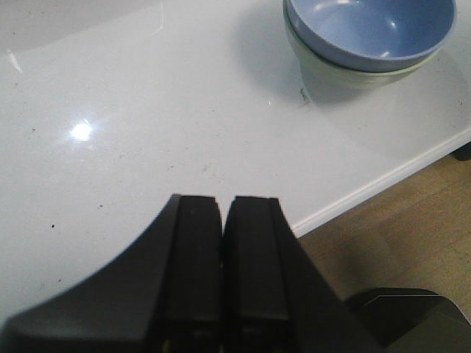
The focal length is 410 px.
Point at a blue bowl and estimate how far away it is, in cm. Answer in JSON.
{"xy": [374, 11], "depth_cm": 37.6}
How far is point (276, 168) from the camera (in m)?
0.33
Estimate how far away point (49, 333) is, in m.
0.06
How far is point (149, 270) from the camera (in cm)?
7.8
